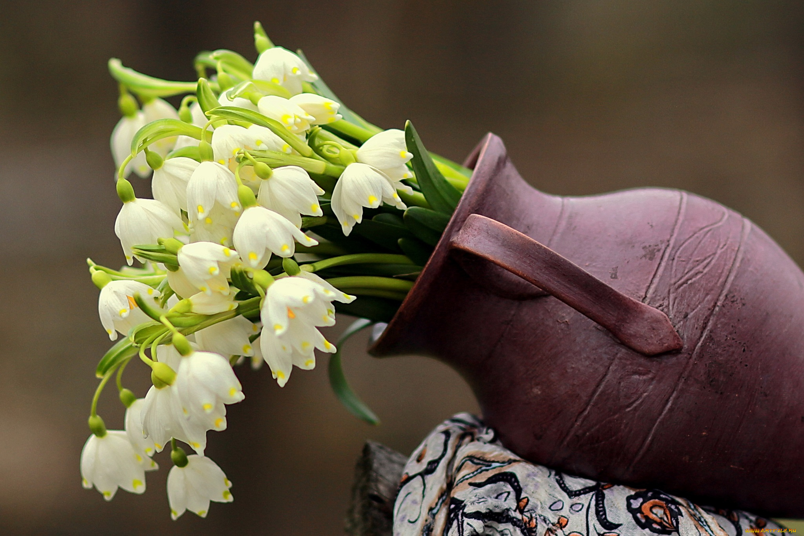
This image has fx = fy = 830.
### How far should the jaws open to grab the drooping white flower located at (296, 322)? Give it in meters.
About 0.028 m, judging by the image.

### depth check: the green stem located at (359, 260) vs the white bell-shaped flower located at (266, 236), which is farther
The green stem is further away.

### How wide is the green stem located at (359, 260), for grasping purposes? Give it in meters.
Probably around 0.003 m.

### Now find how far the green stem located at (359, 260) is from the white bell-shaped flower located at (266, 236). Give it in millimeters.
Approximately 54 mm.

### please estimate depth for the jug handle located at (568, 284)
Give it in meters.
Roughly 0.238 m.

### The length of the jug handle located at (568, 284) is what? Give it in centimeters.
It measures roughly 7.1 cm.

